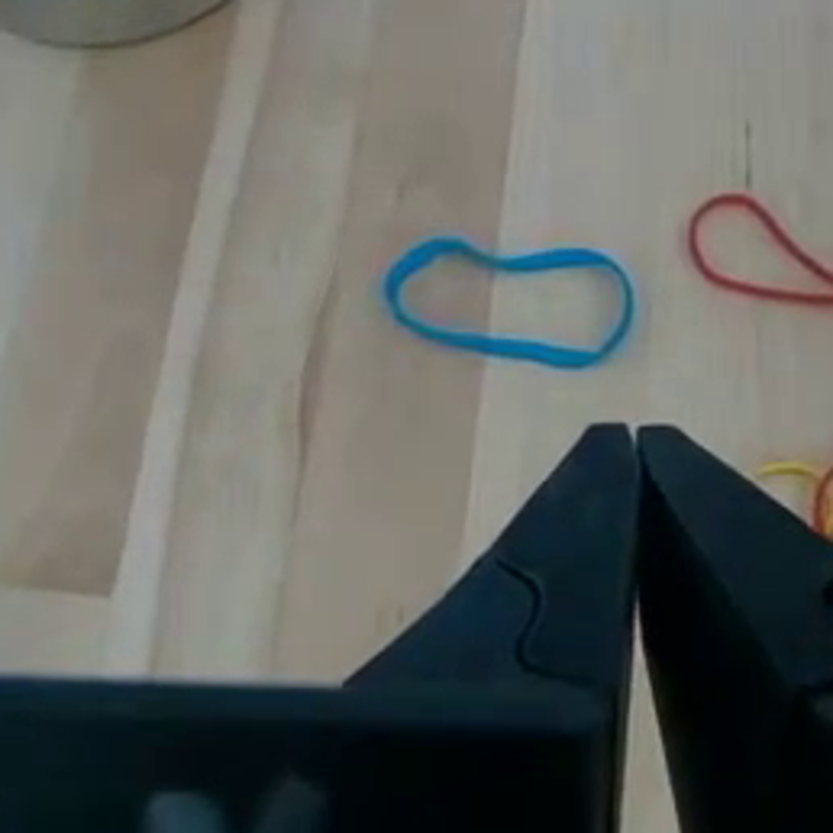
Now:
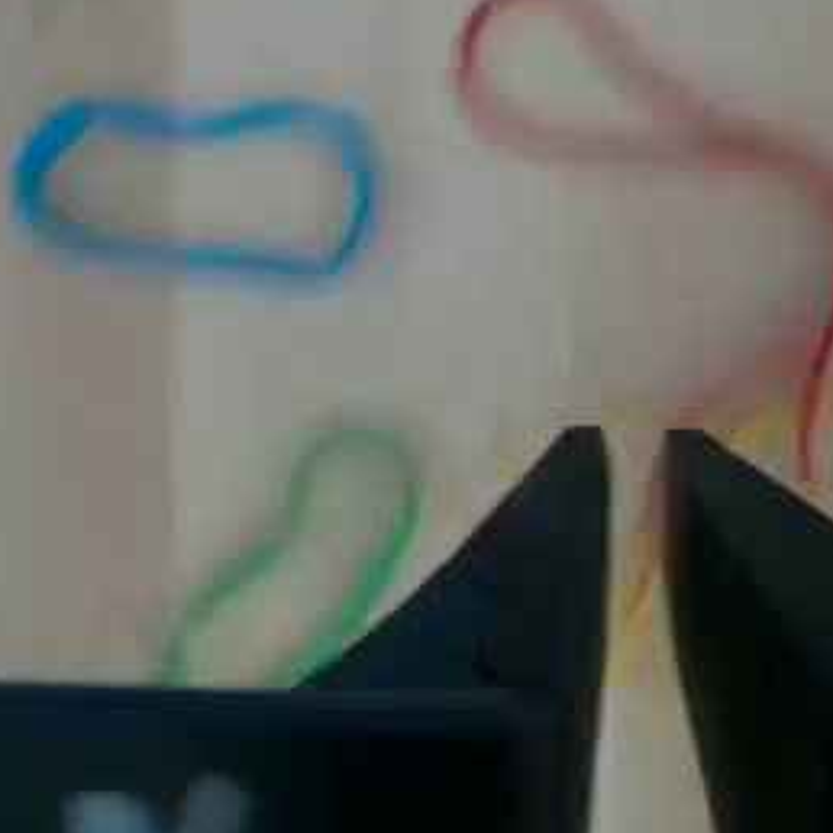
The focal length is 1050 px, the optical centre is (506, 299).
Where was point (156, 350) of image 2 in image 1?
[468, 407]
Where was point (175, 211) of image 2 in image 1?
[492, 316]
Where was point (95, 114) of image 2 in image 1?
[444, 248]
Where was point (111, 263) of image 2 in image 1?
[440, 347]
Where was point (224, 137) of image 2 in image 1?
[529, 273]
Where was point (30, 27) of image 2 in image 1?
[400, 197]
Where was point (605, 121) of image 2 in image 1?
[777, 280]
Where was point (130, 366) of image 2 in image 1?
[447, 418]
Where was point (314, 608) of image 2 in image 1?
hidden
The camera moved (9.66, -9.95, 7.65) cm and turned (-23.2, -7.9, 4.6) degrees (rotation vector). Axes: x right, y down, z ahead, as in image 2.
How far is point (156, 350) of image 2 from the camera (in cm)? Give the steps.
In image 1: (468, 407)
Lens distortion: small
Without the rotation = (468, 407) rotated by (23.2, 7.9, -4.6) degrees = (608, -33)
Parallax in x = 608 - 156 = 452 px
Pixels from centre = 608 - 506 = 102 px
Depth = (focal length * move right - pixels from centre * move ahead) / parallax = (1050 * 9.66 - 102 * 7.65) / 452 = (10143 - 780.3) / 452 = 9362.7 / 452 = 20.7 cm
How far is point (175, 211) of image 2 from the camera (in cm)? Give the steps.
In image 1: (492, 316)
Lens distortion: small
Without the rotation = (492, 316) rotated by (23.2, 7.9, -4.6) degrees = (627, -138)
Parallax in x = 627 - 175 = 452 px
Pixels from centre = 627 - 506 = 121 px
Depth = (focal length * move right - pixels from centre * move ahead) / parallax = (1050 * 9.66 - 121 * 7.65) / 452 = (10143 - 925.65) / 452 = 9217.35 / 452 = 20.4 cm
